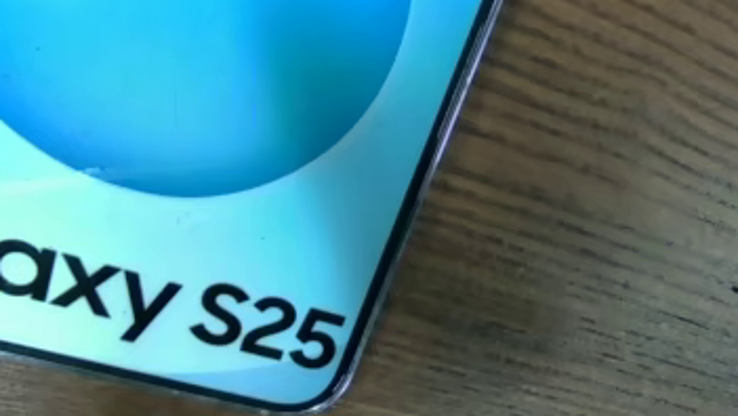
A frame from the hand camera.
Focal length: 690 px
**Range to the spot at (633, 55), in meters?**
0.095 m

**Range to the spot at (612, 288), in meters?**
0.106 m

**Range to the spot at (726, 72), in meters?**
0.098 m

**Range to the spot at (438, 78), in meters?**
0.087 m

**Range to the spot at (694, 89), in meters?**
0.098 m

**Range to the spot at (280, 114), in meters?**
0.085 m

